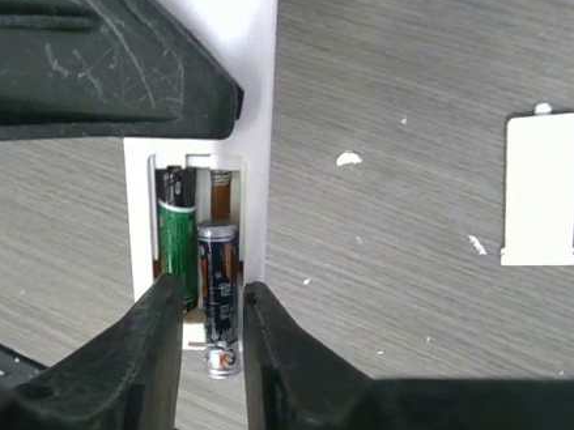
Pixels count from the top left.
the battery at column 216, row 230 forward offset from the jaw tips along the gripper's pointing direction:
0.006m
hand lateral shift for the battery at column 216, row 230:
right 0.002m
